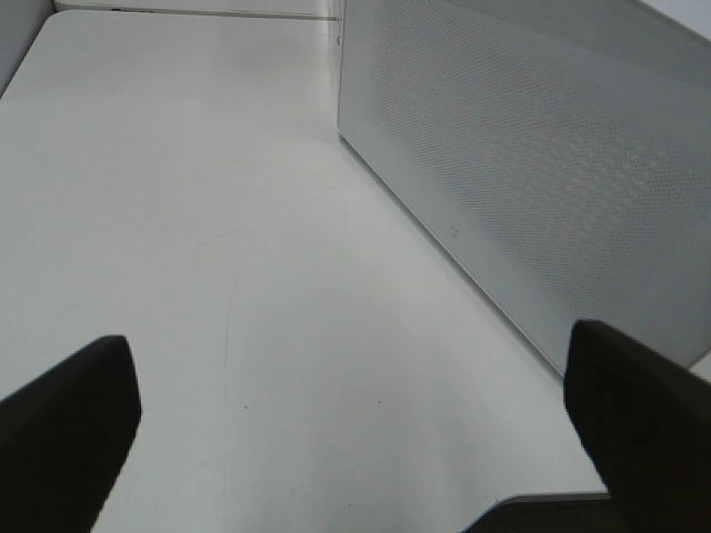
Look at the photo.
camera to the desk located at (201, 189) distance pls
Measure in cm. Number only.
49.4
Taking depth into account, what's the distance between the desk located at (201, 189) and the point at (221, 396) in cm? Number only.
20.1
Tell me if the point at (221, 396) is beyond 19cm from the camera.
yes
